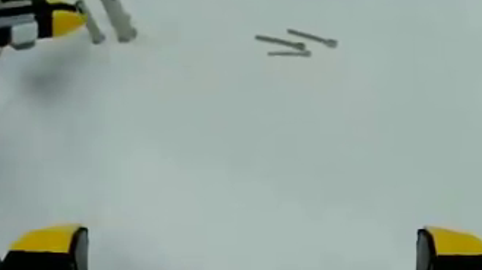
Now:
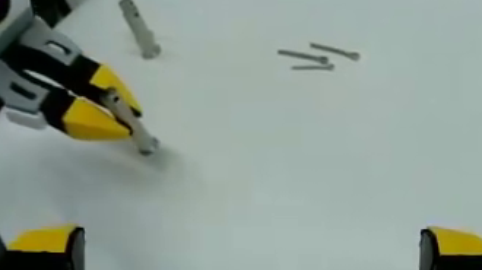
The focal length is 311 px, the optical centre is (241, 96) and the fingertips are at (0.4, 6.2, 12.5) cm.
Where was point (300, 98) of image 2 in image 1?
[277, 85]
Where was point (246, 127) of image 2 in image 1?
[222, 114]
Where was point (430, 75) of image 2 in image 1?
[409, 66]
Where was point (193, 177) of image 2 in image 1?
[173, 165]
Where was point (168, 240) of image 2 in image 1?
[151, 228]
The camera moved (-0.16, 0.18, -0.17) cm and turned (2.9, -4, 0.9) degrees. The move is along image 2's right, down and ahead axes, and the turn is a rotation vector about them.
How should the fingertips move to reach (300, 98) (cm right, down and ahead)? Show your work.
Same point in image 1: (277, 85)
Lens distortion: small
Without the rotation = (277, 85) rotated by (-2.9, 4, -0.9) degrees = (299, 100)
Disparity in y = 100 - 98 = 2 px, too small to triangulate
Estimated depth ≈ 26.3 cm
Right of the camera = (x - centre x) × depth / focal length = (300 - 241) × 26.3 / 311 = 5.0 cm
Down from the camera = (y - centre y) × depth / focal length = (98 - 96) × 26.3 / 311 = 0.2 cm
From the fingertips = (right, down, depth) - fingertips = (5.0, 0.2, 26.3) - (0.4, 6.2, 12.5) = (4.6, -6.0, 13.8) cm
Between the fingers? no
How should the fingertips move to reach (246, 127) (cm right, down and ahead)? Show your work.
Same point in image 1: (222, 114)
Lens distortion: small
Without the rotation = (222, 114) rotated by (-2.9, 4, -0.9) degrees = (244, 130)
Disparity in y = 130 - 127 = 3 px, too small to triangulate
Estimated depth ≈ 25.6 cm
Right of the camera = (x - centre x) × depth / focal length = (246 - 241) × 25.6 / 311 = 0.4 cm
Down from the camera = (y - centre y) × depth / focal length = (127 - 96) × 25.6 / 311 = 2.6 cm
From the fingertips = (right, down, depth) - fingertips = (0.4, 2.6, 25.6) - (0.4, 6.2, 12.5) = (0.0, -3.6, 13.1) cm
Between the fingers? no
